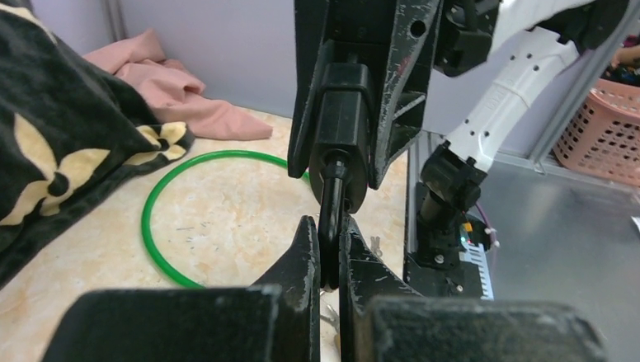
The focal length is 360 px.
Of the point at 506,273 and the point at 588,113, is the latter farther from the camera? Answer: yes
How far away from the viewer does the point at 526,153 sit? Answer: Somewhere near 817 millimetres.
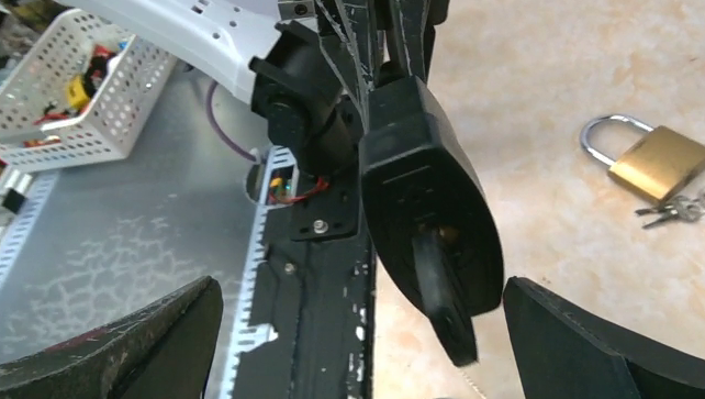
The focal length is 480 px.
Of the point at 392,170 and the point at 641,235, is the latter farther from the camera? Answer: yes
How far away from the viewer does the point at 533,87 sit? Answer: Somewhere near 492 millimetres.
